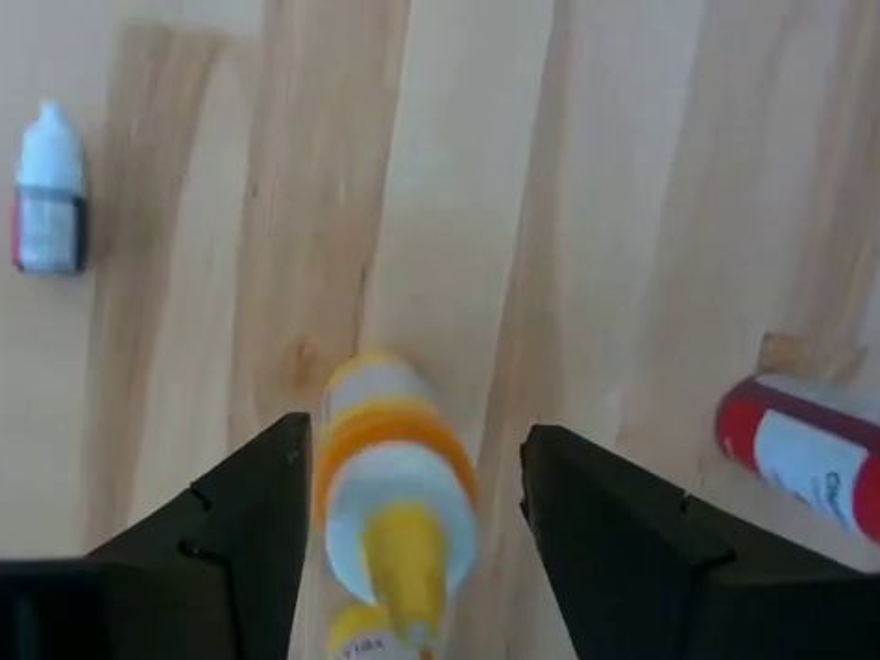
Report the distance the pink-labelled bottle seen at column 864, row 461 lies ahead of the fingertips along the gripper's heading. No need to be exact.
3 centimetres
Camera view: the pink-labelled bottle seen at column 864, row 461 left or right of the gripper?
Right
